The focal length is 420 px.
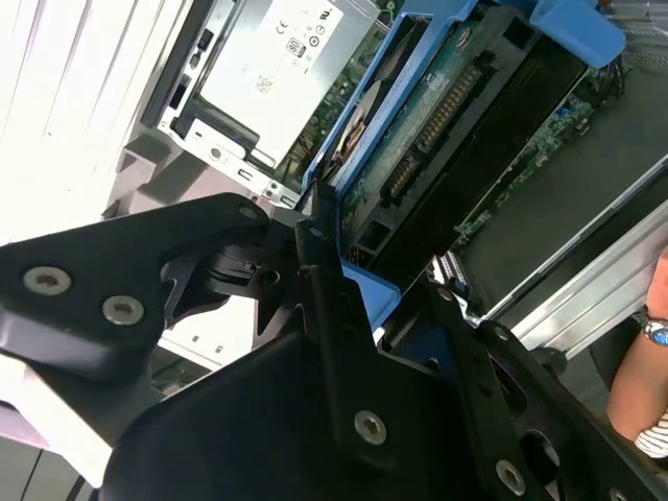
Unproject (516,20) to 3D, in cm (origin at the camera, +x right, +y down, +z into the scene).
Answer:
(4.7, -5.9, 10.5)

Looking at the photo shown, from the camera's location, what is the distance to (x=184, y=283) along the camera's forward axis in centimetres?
10.2

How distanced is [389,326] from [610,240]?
0.295m

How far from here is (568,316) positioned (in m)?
0.609

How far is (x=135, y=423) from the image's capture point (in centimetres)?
5.9

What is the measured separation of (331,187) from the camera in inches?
6.66

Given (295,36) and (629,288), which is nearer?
(295,36)

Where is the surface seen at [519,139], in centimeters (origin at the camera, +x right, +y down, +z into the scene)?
(5.3, -3.1, 11.7)

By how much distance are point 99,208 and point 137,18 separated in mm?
236

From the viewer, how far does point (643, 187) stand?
1.041 ft

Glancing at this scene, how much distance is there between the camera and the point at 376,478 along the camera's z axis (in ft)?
0.208

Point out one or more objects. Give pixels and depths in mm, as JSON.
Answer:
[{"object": "disk", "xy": [428, 137], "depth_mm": 122}, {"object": "power-supply box", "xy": [277, 57], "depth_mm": 286}]

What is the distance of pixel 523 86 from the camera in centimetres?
11.1

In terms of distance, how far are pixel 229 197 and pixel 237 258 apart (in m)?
0.017

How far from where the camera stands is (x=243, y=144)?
0.308 meters

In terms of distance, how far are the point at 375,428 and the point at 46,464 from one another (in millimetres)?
1484

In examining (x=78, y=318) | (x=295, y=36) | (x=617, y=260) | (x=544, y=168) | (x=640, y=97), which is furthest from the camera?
(x=617, y=260)

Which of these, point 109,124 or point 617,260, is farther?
point 617,260
